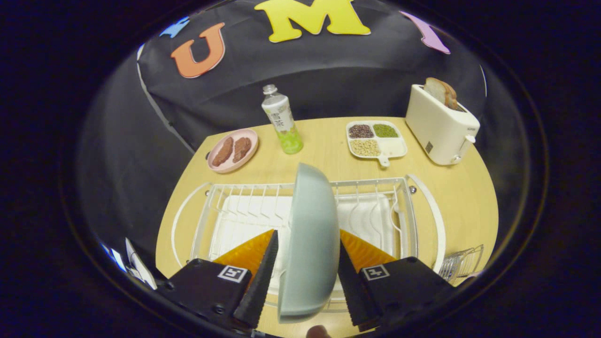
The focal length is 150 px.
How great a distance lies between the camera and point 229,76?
0.448 meters

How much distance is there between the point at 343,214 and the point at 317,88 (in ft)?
1.702

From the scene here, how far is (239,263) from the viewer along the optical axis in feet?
0.260

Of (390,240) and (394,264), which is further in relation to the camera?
(390,240)

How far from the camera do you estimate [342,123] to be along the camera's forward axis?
531 mm

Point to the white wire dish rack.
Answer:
[235,197]

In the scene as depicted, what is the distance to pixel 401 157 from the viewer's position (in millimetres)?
379

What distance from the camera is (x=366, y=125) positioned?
0.473m

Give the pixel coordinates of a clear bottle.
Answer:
[281,121]

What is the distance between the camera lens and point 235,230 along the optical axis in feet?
0.972

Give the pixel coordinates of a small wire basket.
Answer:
(465, 262)

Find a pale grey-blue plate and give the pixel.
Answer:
(312,244)

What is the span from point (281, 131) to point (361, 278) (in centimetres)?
38.6

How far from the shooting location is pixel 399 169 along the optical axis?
352 millimetres

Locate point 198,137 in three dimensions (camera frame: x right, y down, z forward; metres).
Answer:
(-0.670, -0.250, 0.752)

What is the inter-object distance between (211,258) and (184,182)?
366 millimetres

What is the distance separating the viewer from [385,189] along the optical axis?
310mm

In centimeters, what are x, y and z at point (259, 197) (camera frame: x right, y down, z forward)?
(-10.8, 6.9, 34.3)

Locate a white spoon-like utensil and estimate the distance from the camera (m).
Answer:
(384, 161), 0.350 m

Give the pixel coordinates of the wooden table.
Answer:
(469, 197)

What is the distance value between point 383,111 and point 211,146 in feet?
2.513

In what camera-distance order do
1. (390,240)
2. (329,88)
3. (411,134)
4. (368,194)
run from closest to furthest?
(390,240) → (368,194) → (411,134) → (329,88)
